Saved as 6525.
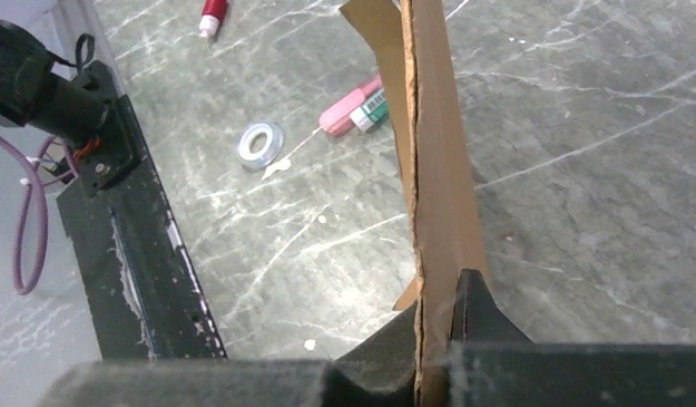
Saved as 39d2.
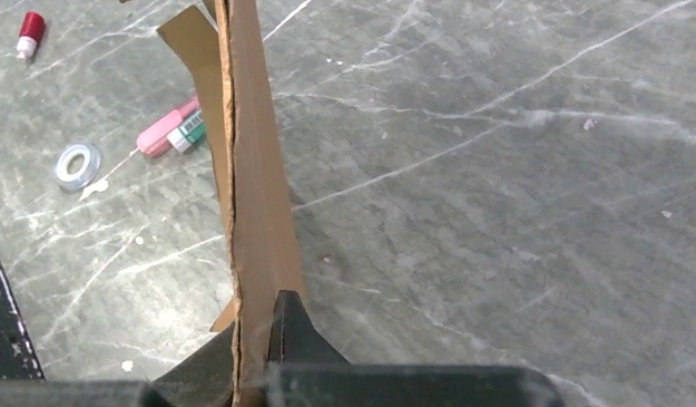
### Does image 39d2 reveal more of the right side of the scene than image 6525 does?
Yes

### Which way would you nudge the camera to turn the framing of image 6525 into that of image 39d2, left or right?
Right

